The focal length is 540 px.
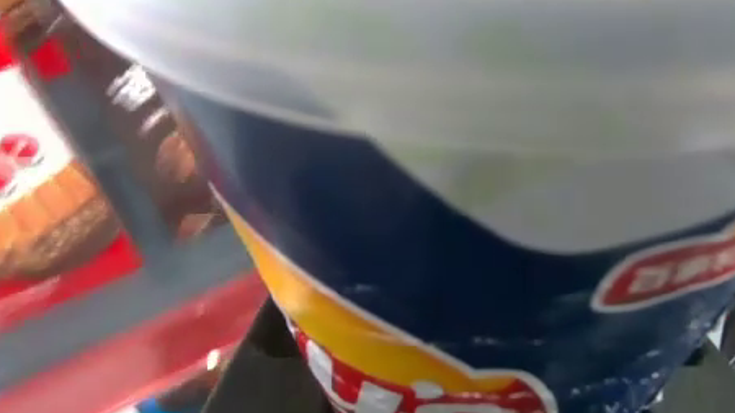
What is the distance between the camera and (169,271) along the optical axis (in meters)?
0.30

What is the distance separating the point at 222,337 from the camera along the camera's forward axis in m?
0.30

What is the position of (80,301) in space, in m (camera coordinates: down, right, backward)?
(0.049, -0.148, -0.287)

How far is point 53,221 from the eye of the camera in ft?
0.89

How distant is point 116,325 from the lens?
0.28 m

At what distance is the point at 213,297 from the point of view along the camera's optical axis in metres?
0.30

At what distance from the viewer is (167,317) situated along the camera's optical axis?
292 mm

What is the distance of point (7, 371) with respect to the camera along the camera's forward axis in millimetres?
269

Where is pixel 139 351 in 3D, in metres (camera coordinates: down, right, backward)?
(0.076, -0.118, -0.286)

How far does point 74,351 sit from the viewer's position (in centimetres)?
27.7

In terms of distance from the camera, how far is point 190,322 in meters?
0.29
